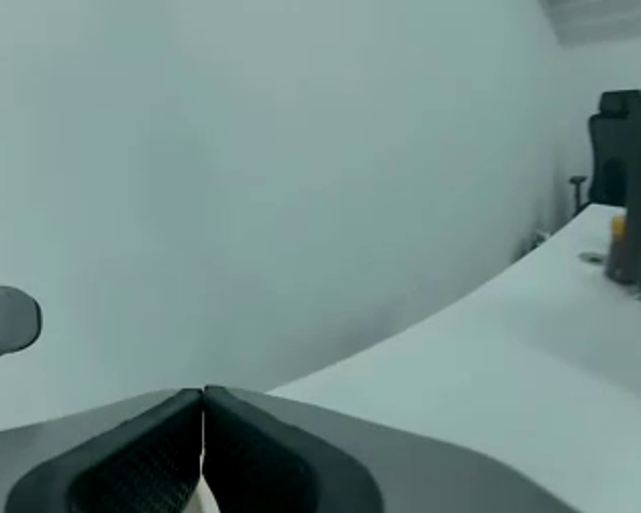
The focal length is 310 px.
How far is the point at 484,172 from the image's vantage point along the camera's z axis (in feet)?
5.502

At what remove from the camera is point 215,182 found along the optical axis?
34.39 inches

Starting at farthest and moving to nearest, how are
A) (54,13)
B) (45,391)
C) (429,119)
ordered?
(429,119) > (45,391) > (54,13)

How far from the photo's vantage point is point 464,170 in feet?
5.121

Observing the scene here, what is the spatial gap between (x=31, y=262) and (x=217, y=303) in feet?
1.949

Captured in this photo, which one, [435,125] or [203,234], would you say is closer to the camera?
[203,234]

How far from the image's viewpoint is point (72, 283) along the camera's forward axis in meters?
0.681

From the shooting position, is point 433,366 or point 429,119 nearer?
point 433,366

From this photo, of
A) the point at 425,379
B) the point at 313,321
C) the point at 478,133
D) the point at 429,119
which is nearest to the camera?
the point at 425,379

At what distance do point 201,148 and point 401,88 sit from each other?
88.6 centimetres

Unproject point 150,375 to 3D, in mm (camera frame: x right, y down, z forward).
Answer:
(-534, 409, 876)

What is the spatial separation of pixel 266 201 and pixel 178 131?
356 mm

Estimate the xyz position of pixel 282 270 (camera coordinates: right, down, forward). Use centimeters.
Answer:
(-12.8, 5.0, 107.6)

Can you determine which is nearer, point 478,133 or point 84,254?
point 84,254

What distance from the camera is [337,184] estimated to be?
1133mm

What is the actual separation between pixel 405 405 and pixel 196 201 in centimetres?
77.1

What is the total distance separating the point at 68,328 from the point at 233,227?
1.997 feet

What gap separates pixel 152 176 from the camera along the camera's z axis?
760 mm

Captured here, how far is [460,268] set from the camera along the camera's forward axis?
1713 mm

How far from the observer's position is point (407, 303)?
4.948ft

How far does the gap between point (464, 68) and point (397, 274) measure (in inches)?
42.98

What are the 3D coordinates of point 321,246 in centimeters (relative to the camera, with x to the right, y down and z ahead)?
(0.5, -3.7, 114.9)

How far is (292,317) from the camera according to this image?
1.147 metres
